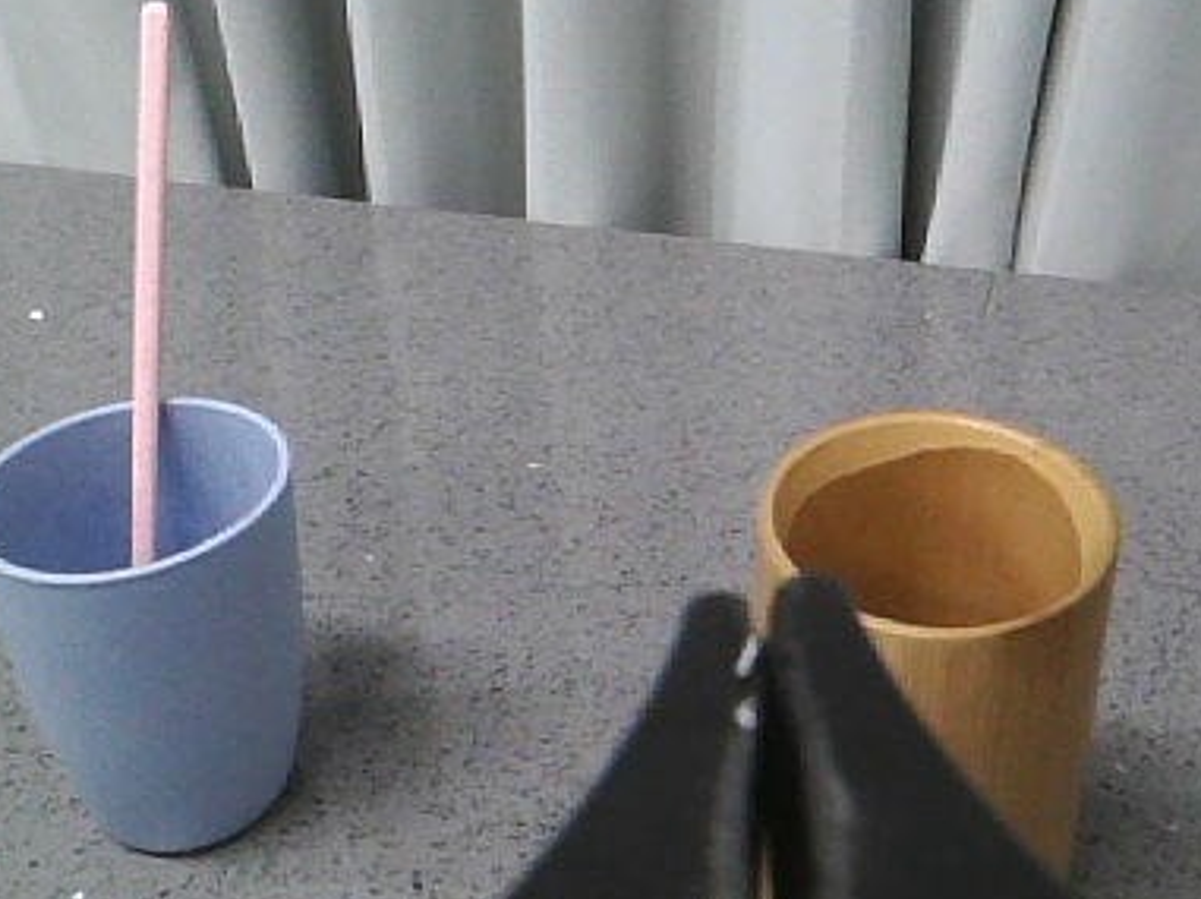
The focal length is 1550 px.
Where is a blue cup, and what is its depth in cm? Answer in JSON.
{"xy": [159, 670], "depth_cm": 37.7}
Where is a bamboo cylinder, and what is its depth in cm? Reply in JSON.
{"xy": [966, 534], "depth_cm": 39.2}
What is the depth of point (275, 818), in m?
0.434
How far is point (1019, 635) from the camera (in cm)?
31.3
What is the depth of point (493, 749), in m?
0.458
